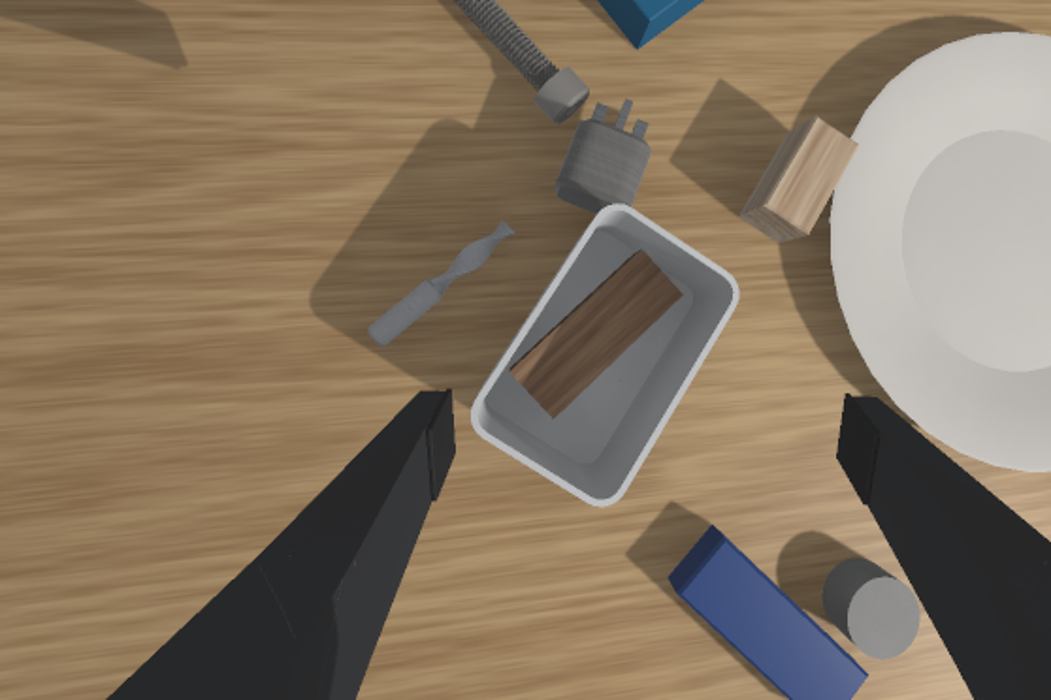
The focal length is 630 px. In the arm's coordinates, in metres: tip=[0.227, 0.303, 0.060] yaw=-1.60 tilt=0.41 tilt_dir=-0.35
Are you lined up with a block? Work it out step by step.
Block: at (596, 334)
Going straight down, the gripper lands at: (582, 370)
Offset right in the picture ≈ 0.006 m
Offset up in the picture ≈ 0.016 m
Picture right, in the arm's axes = (cos(yaw), sin(yaw)) = (cos(-1.60), sin(-1.60)) = (-0.029, -1.000)
Picture up, in the arm's axes = (-sin(yaw), cos(yaw)) = (1.000, -0.029)
Move = offset right × picture right + offset up × picture up = 0.006 × (-0.029, -1.000) + 0.016 × (1.000, -0.029) = (0.016, -0.006) m
Goal = tip + move = (0.227, 0.303) + (0.016, -0.006) = (0.243, 0.297) m
Distance to move = √(0.016² + (-0.006)²) = 0.017 m
Lined up (within 0.02 m)? 0.017 < 0.02, so yes
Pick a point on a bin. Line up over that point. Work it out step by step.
Bin: at (628, 388)
Going straight down, the gripper lands at: (582, 370)
Offset right in the picture ≈ 0.025 m
Offset up in the picture ≈ -0.011 m
Picture right, in the arm's axes = (cos(yaw), sin(yaw)) = (cos(-1.60), sin(-1.60)) = (-0.029, -1.000)
Picture up, in the arm's axes = (-sin(yaw), cos(yaw)) = (1.000, -0.029)
Move = offset right × picture right + offset up × picture up = 0.025 × (-0.029, -1.000) + (-0.011) × (1.000, -0.029) = (-0.012, -0.025) m
Goal = tip + move = (0.227, 0.303) + (-0.012, -0.025) = (0.215, 0.278) m
Distance to move = √((-0.012)² + (-0.025)²) = 0.028 m
Lined up already (within 0.02 m)? 0.028 ≥ 0.02, so no
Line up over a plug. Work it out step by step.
Plug: at (603, 162)
Going straight down, the gripper lands at: (582, 370)
Offset right in the picture ≈ 0.006 m
Offset up in the picture ≈ 0.094 m
Picture right, in the arm's axes = (cos(yaw), sin(yaw)) = (cos(-1.60), sin(-1.60)) = (-0.029, -1.000)
Picture up, in the arm's axes = (-sin(yaw), cos(yaw)) = (1.000, -0.029)
Move = offset right × picture right + offset up × picture up = 0.006 × (-0.029, -1.000) + 0.094 × (1.000, -0.029) = (0.094, -0.009) m
Goal = tip + move = (0.227, 0.303) + (0.094, -0.009) = (0.321, 0.294) m
Distance to move = √(0.094² + (-0.009)²) = 0.094 m
Lined up already (within 0.02 m)? 0.094 ≥ 0.02, so no
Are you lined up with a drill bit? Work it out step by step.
Drill bit: at (434, 288)
Going straight down, the gripper lands at: (582, 370)
Offset right in the picture ≈ -0.070 m
Offset up in the picture ≈ 0.037 m
Picture right, in the arm's axes = (cos(yaw), sin(yaw)) = (cos(-1.60), sin(-1.60)) = (-0.029, -1.000)
Picture up, in the arm's axes = (-sin(yaw), cos(yaw)) = (1.000, -0.029)
Move = offset right × picture right + offset up × picture up = -0.070 × (-0.029, -1.000) + 0.037 × (1.000, -0.029) = (0.039, 0.069) m
Goal = tip + move = (0.227, 0.303) + (0.039, 0.069) = (0.266, 0.372) m
Distance to move = √(0.039² + 0.069²) = 0.079 m
Lined up (within 0.02 m)? 0.079 ≥ 0.02, so no
